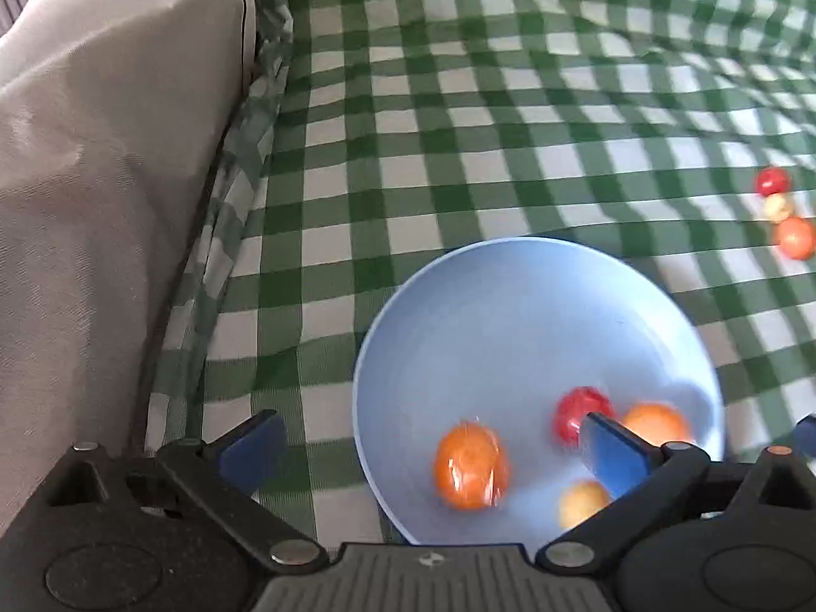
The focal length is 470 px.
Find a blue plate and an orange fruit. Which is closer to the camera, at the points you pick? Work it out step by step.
Blue plate: at (496, 329), depth ≈ 26.1 cm
Orange fruit: at (471, 472), depth ≈ 20.2 cm
Depths: 20.2 < 26.1
Closer to the camera: orange fruit
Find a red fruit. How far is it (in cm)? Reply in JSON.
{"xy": [579, 400], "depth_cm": 22.1}
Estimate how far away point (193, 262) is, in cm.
26.5
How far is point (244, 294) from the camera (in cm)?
27.9
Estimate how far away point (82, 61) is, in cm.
17.7
